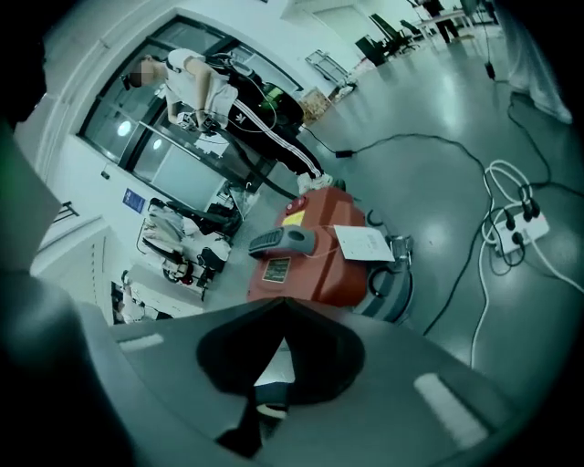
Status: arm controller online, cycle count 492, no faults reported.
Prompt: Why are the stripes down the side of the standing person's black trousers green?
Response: They're white, not green.

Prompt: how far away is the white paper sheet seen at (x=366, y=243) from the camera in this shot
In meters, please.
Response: 0.179 m.

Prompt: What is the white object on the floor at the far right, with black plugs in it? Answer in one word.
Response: Socket

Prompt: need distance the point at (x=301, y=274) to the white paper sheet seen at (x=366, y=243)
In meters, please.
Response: 0.101 m.

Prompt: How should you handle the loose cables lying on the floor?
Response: Lift them gently and avoid yanking them, so that nothing gets unplugged or damaged.

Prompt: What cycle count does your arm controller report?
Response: The arm controller reports a cycle count of 492.

